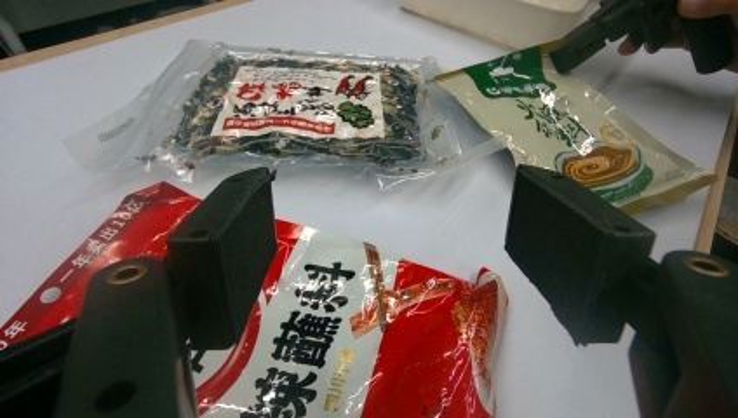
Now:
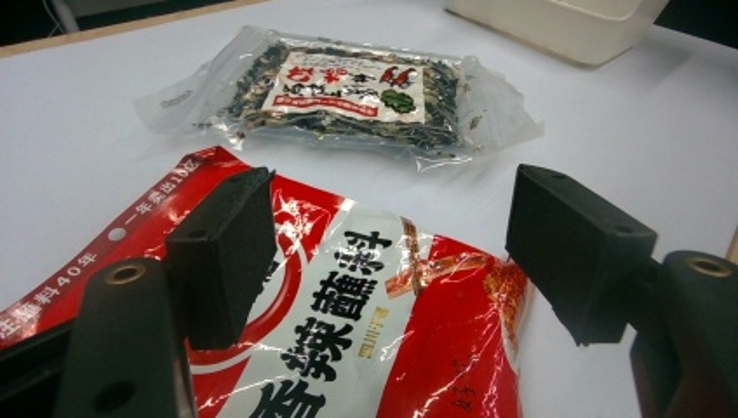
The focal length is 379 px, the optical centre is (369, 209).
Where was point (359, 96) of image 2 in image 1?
[314, 112]
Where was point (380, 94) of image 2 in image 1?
[336, 108]
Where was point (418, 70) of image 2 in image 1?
[375, 77]
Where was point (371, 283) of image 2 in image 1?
[335, 321]
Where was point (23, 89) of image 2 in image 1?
out of view
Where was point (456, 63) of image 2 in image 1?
[415, 67]
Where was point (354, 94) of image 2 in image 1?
[309, 110]
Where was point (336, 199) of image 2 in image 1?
[295, 228]
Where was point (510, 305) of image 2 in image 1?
[480, 337]
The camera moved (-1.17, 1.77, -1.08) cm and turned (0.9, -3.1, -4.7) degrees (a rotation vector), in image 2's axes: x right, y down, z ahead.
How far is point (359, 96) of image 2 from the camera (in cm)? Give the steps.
Same point in image 1: (314, 112)
Lens distortion: small
Corrected for the turn = (314, 112) rotated by (-0.9, 3.1, 4.7) degrees = (343, 116)
Shift in y = 116 - 96 = 20 px
Pixels from centre = 116 - 209 = -93 px
Depth = (focal length × move down - pixels from centre × move ahead) / shift = (379 × 1.77 - (-93) × (-1.08)) / 20 = (670.83 - 100.44) / 20 = 570.39 / 20 = 28.5 cm
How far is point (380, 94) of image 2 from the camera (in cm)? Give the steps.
Same point in image 1: (336, 108)
Lens distortion: small
Corrected for the turn = (336, 108) rotated by (-0.9, 3.1, 4.7) degrees = (365, 113)
Shift in y = 113 - 94 = 19 px
Pixels from centre = 113 - 209 = -96 px
Depth = (focal length × move down - pixels from centre × move ahead) / shift = (379 × 1.77 - (-96) × (-1.08)) / 19 = (670.83 - 103.68) / 19 = 567.15 / 19 = 29.8 cm
